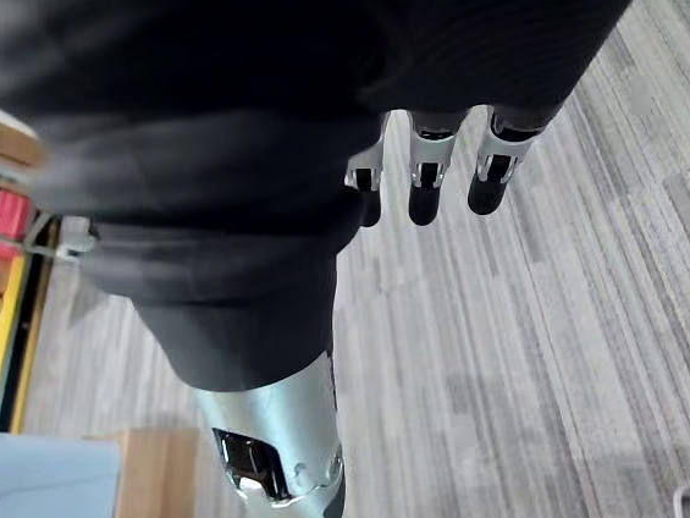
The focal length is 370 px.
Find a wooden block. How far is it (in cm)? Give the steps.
Location: (155, 499)
Edge pixels: (117, 505), (193, 508)
Size in pixels = √((193 - 117)² + (508 - 505)²) = 76 px
Actual size ≈ 18.9 cm
Depth = focal length × actual size / size in pixels = 370 × 18.9 / 76 = 92.0 cm
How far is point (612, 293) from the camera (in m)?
0.534
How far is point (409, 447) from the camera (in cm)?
66.5
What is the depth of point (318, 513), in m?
0.097
